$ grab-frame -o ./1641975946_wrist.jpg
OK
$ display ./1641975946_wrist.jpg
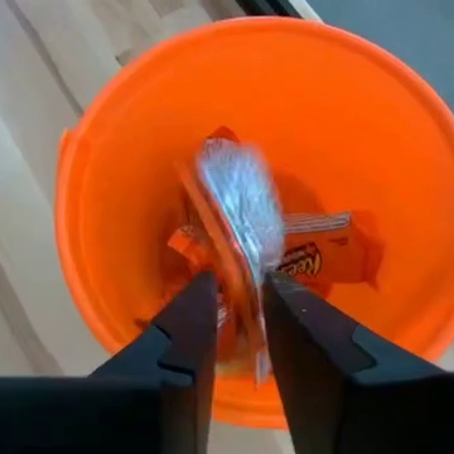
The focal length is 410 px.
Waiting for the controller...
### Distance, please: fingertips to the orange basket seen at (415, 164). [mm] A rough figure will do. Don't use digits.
Ninety-seven millimetres.

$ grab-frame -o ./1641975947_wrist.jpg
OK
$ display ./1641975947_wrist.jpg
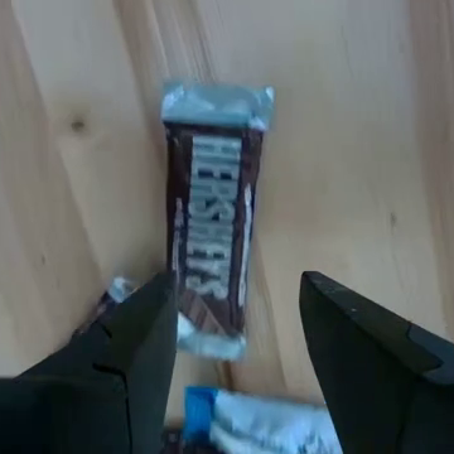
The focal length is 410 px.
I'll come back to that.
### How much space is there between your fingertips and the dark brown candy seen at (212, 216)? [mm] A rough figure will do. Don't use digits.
Twenty-seven millimetres.

